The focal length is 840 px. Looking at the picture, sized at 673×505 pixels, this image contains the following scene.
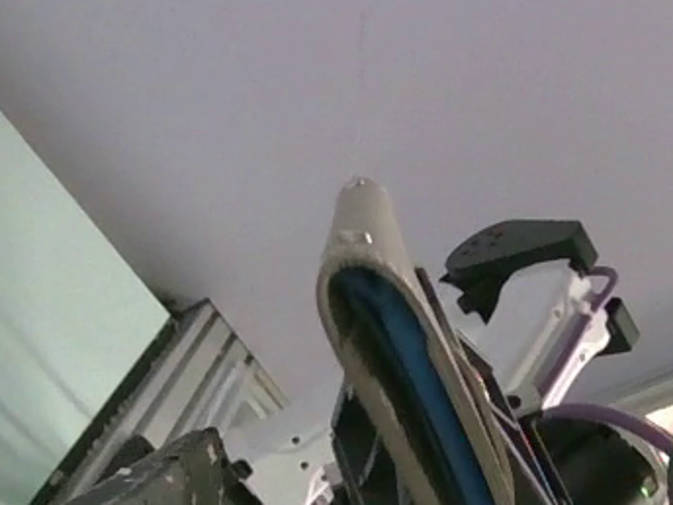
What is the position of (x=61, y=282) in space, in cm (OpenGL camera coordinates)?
(-22.8, -2.8, -74.5)

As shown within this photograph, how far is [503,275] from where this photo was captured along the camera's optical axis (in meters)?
0.553

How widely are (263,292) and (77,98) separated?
0.247 metres

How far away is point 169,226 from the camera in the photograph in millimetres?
862

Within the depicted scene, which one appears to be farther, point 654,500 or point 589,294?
point 589,294

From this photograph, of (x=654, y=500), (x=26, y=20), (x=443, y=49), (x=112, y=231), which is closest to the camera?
(x=654, y=500)

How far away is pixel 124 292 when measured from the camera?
80.4 cm

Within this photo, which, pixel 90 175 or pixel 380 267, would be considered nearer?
pixel 380 267

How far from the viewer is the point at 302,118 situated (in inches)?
30.96

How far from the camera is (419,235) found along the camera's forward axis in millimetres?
817

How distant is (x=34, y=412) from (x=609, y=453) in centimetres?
46.0

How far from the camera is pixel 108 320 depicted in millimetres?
766

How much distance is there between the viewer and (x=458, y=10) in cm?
71.8

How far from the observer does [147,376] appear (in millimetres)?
775

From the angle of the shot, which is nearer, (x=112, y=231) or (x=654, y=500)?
(x=654, y=500)

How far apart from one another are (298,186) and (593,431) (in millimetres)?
510

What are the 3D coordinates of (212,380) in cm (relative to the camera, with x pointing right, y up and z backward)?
(-11.9, -12.7, -83.9)

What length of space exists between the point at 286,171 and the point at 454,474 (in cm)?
66.1

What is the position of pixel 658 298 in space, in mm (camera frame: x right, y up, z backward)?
(319, -44, -800)

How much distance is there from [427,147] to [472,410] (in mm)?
633

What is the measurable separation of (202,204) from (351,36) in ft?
0.725

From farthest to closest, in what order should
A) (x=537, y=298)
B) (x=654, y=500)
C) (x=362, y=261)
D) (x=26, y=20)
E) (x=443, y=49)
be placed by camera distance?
1. (x=26, y=20)
2. (x=443, y=49)
3. (x=537, y=298)
4. (x=654, y=500)
5. (x=362, y=261)

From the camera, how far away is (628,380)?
0.849 m
